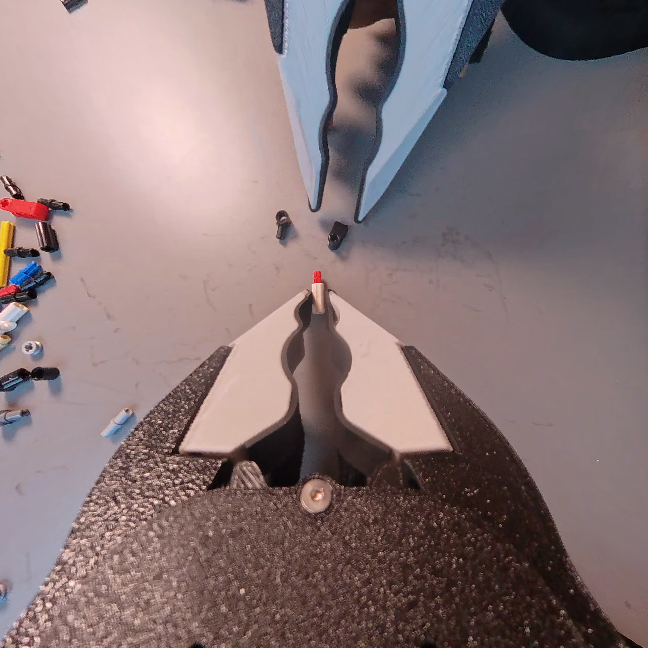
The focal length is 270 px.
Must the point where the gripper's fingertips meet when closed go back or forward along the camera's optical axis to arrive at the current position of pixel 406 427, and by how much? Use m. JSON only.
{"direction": "back", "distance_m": 0.083}

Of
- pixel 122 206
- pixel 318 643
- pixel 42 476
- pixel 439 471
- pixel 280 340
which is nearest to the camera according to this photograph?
pixel 318 643

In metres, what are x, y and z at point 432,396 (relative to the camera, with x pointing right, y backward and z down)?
(0.031, -0.078, 0.021)

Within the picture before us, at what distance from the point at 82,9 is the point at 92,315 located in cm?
22.2

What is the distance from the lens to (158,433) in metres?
0.067

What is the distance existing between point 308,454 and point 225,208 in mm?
149

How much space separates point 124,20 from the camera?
7.44 inches

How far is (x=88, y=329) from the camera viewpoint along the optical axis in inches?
6.05

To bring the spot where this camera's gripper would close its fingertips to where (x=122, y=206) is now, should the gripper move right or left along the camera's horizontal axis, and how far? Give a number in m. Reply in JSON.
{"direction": "left", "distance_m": 0.123}

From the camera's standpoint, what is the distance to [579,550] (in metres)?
0.131

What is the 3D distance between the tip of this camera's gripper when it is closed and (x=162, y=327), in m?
0.093

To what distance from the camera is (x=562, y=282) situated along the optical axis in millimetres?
153

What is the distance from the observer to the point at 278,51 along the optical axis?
0.111 metres

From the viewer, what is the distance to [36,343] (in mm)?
150

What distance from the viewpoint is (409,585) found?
42mm

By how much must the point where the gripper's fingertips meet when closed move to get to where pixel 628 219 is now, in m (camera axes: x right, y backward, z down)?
(0.177, -0.006, -0.046)

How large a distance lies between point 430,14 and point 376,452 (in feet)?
0.491

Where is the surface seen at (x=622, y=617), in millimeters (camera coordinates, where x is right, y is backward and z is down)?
(138, -126, 136)

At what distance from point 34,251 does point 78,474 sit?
12.8 cm

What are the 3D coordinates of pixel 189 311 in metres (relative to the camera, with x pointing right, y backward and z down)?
(-0.076, -0.155, -0.007)

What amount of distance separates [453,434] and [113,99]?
0.269 m

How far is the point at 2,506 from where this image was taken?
0.453ft

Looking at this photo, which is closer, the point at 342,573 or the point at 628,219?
the point at 342,573

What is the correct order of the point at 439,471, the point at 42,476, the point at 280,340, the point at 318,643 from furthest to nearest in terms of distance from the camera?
the point at 42,476
the point at 280,340
the point at 439,471
the point at 318,643

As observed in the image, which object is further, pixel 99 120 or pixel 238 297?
pixel 99 120

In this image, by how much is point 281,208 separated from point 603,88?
0.219m

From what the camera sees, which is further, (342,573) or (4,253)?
(4,253)
